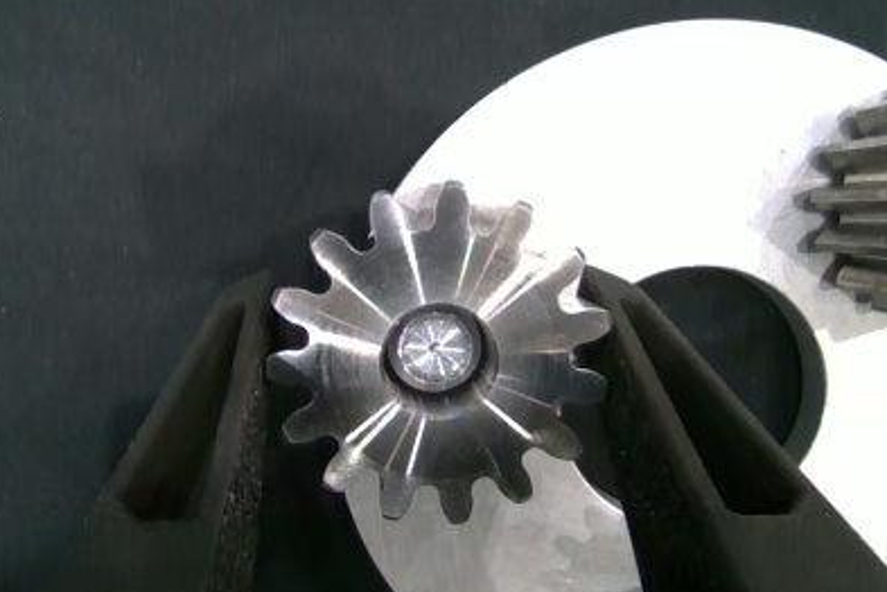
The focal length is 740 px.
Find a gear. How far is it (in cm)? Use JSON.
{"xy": [450, 319], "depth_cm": 10.2}
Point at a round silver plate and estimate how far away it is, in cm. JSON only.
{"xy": [651, 136], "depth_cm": 12.8}
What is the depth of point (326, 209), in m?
0.137
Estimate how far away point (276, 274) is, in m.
0.139
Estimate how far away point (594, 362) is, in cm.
11.3
